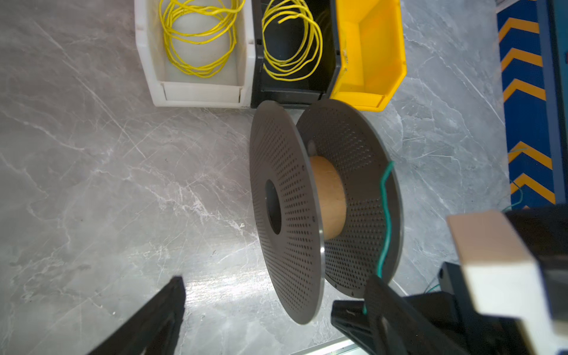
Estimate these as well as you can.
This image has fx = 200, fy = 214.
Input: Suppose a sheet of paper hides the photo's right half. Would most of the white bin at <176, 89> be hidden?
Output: No.
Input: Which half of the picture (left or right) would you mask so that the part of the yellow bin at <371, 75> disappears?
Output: Right.
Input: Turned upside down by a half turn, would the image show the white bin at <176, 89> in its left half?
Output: No.
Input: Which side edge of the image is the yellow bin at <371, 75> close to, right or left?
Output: Right.
